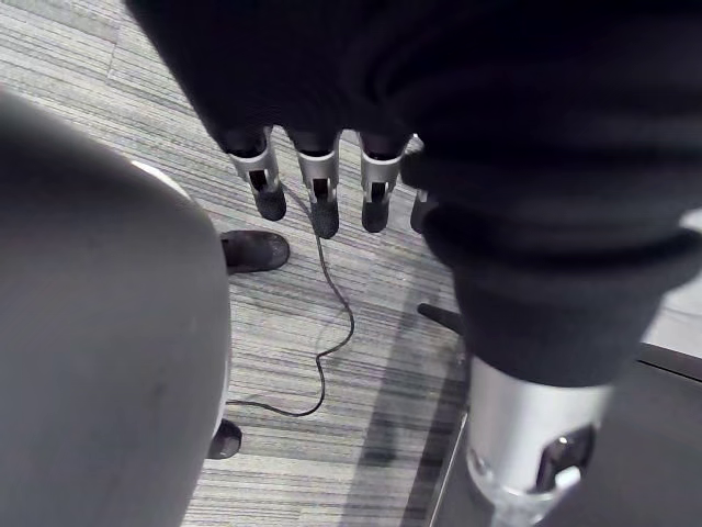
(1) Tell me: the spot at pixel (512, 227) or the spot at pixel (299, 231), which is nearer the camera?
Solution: the spot at pixel (512, 227)
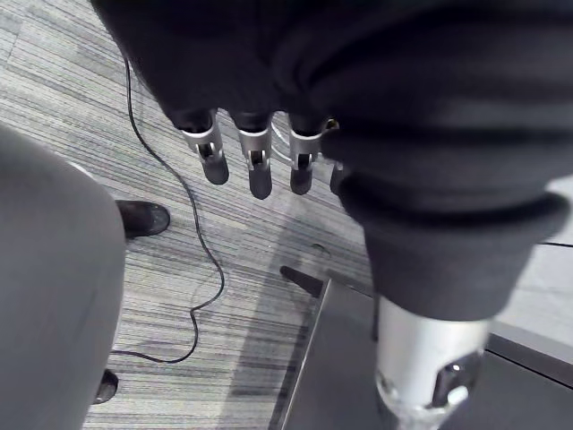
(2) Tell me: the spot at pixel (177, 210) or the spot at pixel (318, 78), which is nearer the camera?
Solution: the spot at pixel (318, 78)
